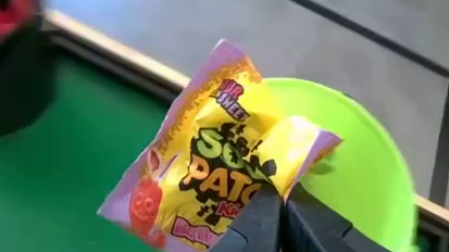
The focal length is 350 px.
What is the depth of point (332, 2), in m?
1.808
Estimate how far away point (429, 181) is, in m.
1.440
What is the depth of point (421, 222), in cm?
33.6
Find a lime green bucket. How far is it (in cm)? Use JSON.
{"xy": [358, 179], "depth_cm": 25.6}
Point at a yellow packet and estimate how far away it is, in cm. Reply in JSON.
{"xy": [227, 146], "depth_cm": 11.1}
